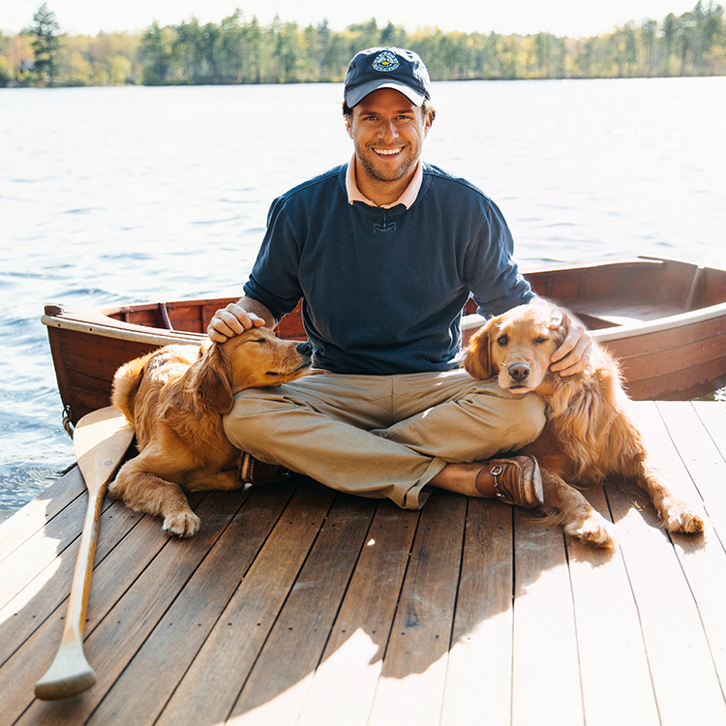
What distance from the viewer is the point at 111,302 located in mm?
11641

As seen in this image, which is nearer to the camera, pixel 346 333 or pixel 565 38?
pixel 346 333

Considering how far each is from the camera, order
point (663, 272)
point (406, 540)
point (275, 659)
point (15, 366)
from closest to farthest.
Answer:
point (275, 659)
point (406, 540)
point (663, 272)
point (15, 366)

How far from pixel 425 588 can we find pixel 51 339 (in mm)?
3730

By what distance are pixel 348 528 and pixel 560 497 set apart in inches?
32.6

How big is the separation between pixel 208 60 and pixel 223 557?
81301 millimetres

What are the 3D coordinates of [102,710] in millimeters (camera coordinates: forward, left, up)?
(1886, 675, -901)

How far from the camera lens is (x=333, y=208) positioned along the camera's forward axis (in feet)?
10.5

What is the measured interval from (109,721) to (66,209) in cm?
2107

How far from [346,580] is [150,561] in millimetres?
730

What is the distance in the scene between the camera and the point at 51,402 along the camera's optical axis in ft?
26.3

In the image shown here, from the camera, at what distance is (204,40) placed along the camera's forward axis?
2906 inches

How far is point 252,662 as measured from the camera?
80.9 inches

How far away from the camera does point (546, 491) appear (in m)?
2.88

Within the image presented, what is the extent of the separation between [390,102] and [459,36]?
7286cm

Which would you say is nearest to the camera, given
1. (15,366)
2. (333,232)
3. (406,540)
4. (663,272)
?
(406,540)

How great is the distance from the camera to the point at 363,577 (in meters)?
2.46

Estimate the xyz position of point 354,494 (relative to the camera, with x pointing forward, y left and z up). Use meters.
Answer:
(2.96, 0.03, -0.53)

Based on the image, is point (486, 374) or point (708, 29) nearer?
point (486, 374)

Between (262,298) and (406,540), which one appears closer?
(406,540)

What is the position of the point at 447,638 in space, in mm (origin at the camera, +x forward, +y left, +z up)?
(2123, -247, -802)

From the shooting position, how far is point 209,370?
3047 millimetres

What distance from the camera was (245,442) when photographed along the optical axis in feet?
9.91
